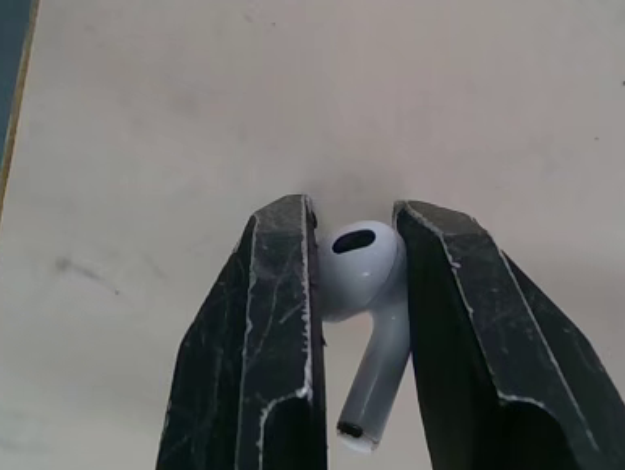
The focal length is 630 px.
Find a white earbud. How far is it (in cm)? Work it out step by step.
Pixel: (363, 258)
Edges: (360, 223), (370, 451)
Apparent size = √((370 − 360)² + (451 − 223)²) = 228 px
Physical size ≈ 3.3 cm
Distance from the camera = focal length × physical size ÷ apparent size = 630 × 3.3 ÷ 228 = 9.1 cm
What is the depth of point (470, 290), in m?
0.071
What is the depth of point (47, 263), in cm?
10.7
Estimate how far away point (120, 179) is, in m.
0.106
